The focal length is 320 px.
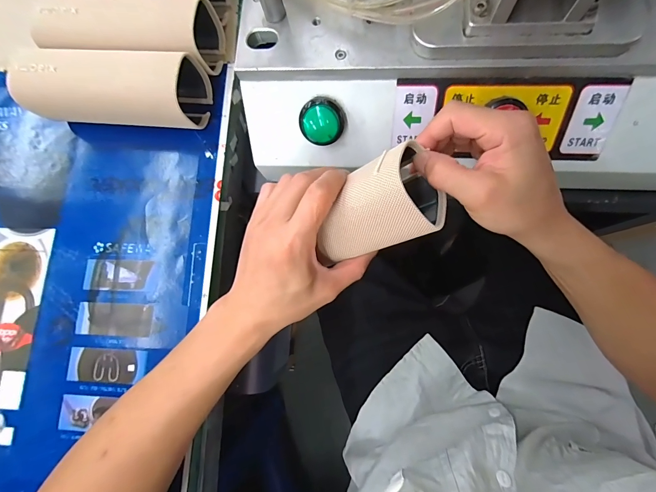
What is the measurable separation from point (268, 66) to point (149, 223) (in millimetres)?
211

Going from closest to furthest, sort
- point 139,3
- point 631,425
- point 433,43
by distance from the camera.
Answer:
1. point 433,43
2. point 139,3
3. point 631,425

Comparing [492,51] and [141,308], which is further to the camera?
[141,308]

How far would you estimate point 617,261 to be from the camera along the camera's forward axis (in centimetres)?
26.0

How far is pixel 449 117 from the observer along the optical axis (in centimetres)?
22.3

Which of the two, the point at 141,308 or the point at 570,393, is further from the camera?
the point at 570,393

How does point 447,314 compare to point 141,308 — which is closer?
point 141,308

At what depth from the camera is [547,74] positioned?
0.873ft

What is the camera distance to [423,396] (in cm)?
43.6

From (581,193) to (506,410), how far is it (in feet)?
0.882

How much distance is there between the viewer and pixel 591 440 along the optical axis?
35.0 centimetres

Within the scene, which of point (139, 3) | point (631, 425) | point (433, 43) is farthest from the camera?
point (631, 425)

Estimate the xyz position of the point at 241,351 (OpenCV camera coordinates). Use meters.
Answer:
(-0.071, 0.087, 0.269)

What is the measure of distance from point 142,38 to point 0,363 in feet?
1.222

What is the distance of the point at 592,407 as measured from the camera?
0.409m

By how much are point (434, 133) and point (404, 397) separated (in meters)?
0.355

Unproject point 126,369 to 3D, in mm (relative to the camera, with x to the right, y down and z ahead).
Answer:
(-201, 124, 328)

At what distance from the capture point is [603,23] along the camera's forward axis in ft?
0.778

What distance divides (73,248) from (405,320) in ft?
1.443

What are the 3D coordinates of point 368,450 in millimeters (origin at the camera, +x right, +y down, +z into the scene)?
(55, 276, 437)

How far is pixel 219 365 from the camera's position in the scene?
0.268 m

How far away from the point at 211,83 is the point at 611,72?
388 millimetres

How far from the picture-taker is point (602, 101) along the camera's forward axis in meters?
0.273
